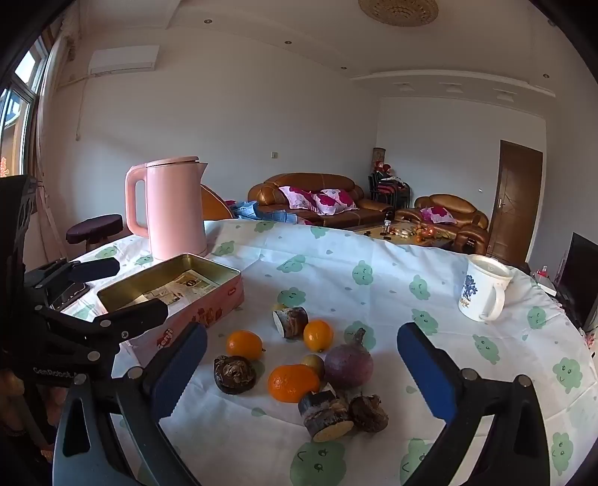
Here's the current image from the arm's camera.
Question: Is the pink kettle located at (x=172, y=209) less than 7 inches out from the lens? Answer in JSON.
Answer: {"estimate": false}

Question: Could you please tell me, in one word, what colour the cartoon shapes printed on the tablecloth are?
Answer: Green

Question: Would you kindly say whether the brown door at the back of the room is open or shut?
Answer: The brown door is shut.

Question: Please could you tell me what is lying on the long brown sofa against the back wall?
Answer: Pink and white cushions

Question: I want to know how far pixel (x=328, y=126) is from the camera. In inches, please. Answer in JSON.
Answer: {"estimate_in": 131.3}

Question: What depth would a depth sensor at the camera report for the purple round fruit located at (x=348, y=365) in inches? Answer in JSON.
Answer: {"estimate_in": 7.6}

